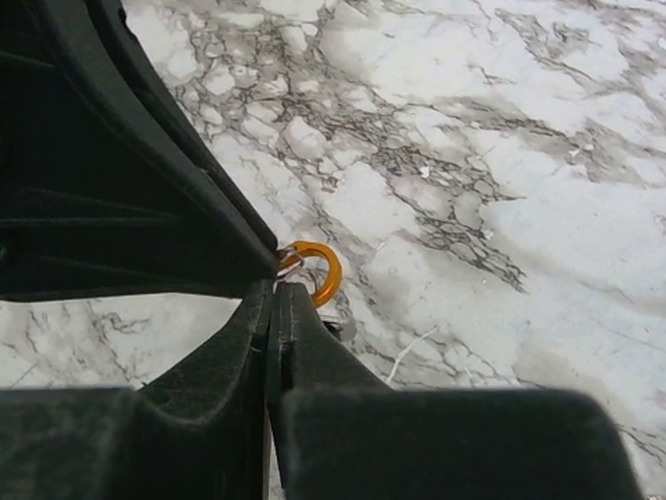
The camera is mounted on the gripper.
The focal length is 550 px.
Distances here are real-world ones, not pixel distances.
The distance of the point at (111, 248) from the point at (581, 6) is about 14.8 in.
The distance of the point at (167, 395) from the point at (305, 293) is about 2.4 in.
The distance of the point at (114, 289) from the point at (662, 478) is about 9.2 in.
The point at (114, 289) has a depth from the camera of 5.7 in.
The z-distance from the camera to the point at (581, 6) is 15.1 in.
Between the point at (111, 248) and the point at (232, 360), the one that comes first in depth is the point at (232, 360).
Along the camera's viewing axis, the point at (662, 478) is 9.5 in out.
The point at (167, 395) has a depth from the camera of 2.9 in.
